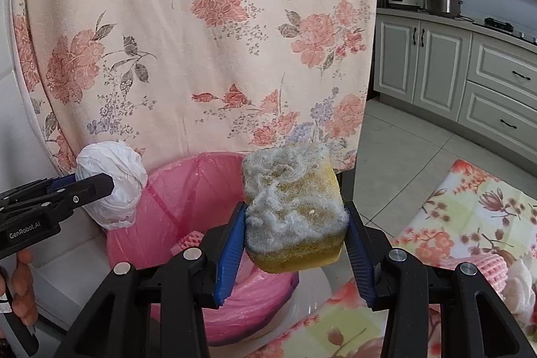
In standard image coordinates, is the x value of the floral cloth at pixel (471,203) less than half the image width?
no
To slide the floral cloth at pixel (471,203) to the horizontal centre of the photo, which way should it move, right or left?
left
